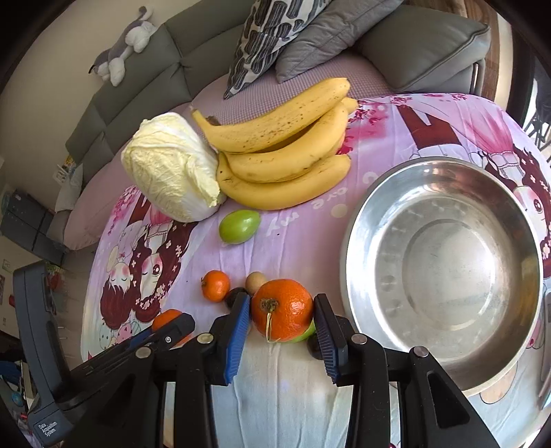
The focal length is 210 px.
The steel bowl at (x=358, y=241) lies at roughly 19 cm from the camera.
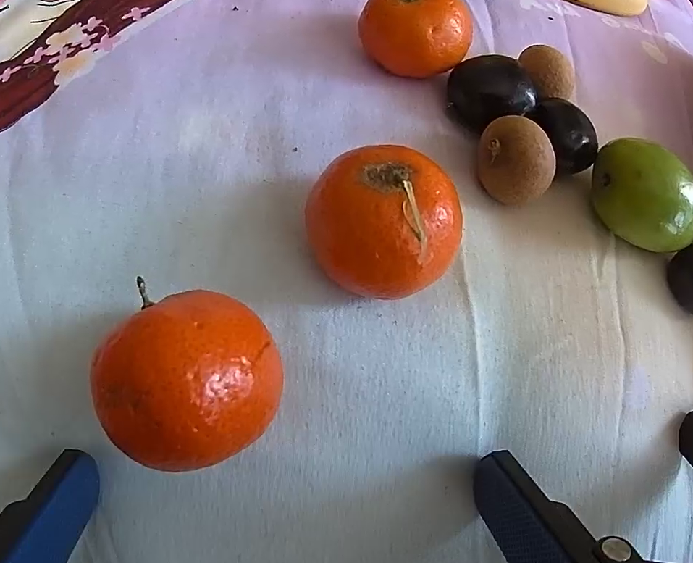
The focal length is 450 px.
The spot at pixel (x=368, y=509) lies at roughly 10 cm from the camera.
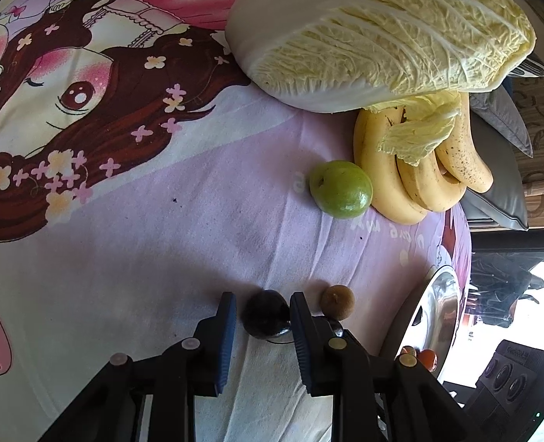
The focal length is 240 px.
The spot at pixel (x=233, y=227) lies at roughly 13 cm from the camera.
